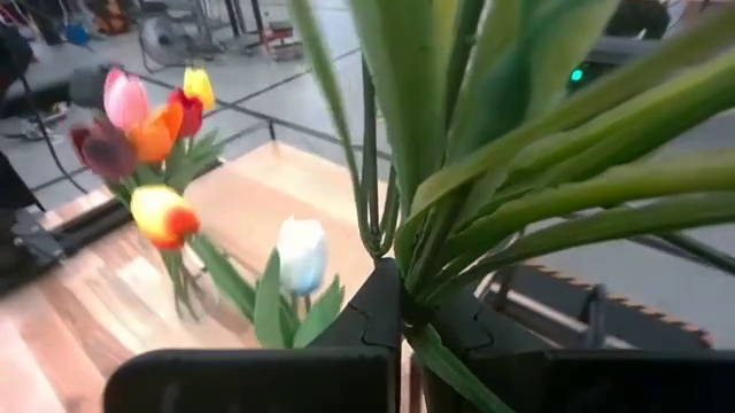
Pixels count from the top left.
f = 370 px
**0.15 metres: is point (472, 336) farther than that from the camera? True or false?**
False

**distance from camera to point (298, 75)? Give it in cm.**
383.4 centimetres

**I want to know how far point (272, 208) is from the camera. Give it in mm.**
699 millimetres

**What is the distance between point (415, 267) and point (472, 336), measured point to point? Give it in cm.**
3.1 centimetres

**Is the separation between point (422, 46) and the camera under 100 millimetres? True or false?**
True

